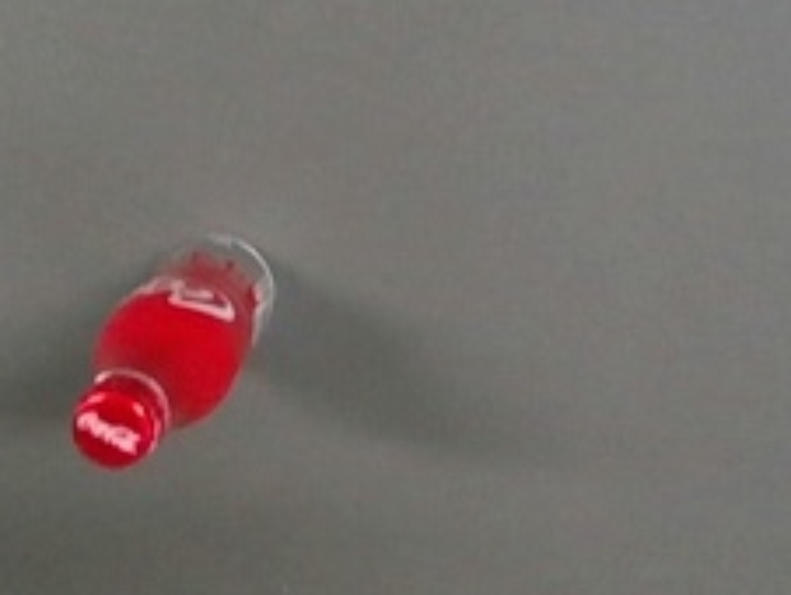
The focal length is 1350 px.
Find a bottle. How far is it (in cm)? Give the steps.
Location: (180, 334)
Endpoints: (122, 304), (219, 401)
Span in the image = √((219 − 122)² + (401 − 304)²) = 137 px
Actual span ≈ 5.0 cm
Distance = focal length × actual span / span in the image = 1350 × 5.0 / 137 = 49.3 cm
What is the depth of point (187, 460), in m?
0.64
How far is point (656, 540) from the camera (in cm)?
64.9
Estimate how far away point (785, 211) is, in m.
0.61
